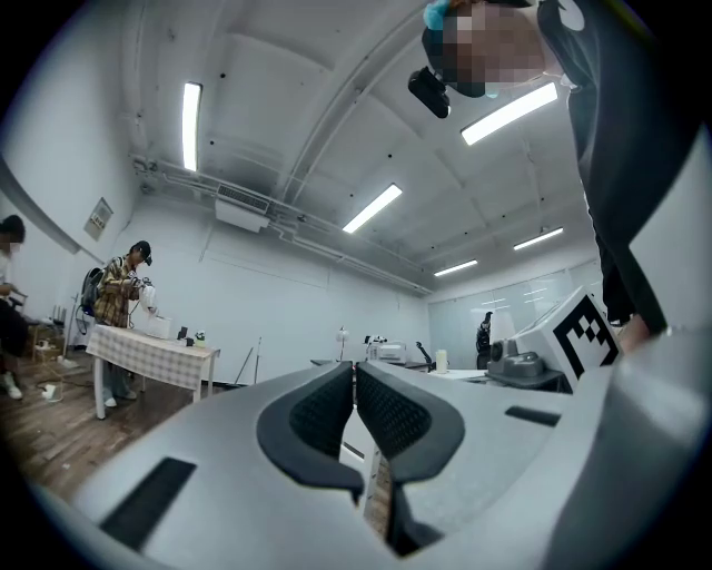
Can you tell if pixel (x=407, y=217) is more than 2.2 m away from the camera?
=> Yes.
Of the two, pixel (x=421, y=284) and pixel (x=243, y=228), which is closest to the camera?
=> Pixel (x=243, y=228).
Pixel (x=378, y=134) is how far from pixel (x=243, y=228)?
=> 3.03 m.
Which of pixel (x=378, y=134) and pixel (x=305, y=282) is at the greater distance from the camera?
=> Pixel (x=305, y=282).
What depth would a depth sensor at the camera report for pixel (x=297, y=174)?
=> 2.59 m.
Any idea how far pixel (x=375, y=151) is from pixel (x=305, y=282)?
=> 2.81 m.
